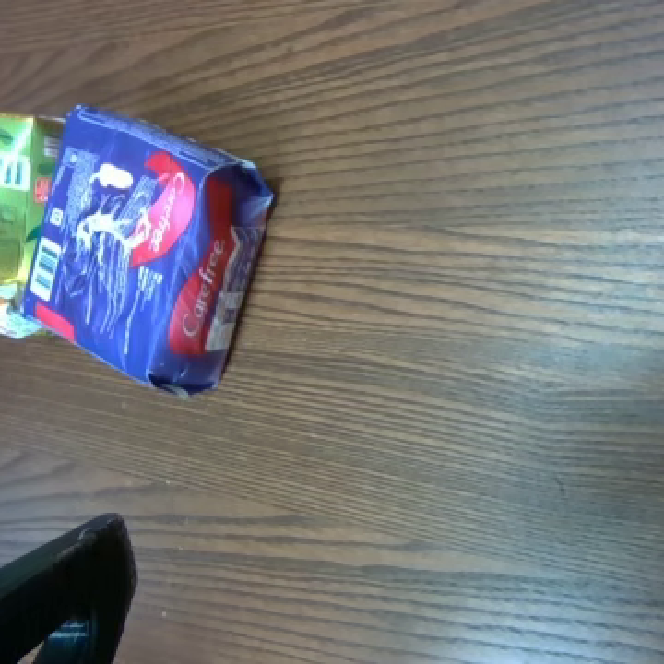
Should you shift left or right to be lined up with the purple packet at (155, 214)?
Left.
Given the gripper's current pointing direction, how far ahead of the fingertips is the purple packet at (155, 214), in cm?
22.5 centimeters.
